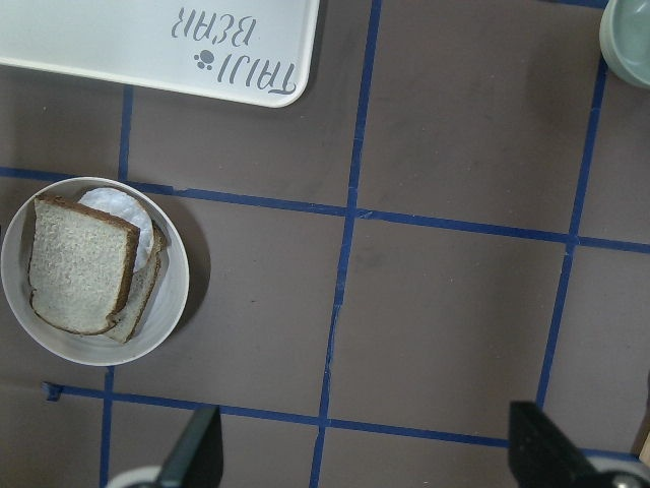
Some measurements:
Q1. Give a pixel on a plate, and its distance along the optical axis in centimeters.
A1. (174,306), 49.9 centimeters

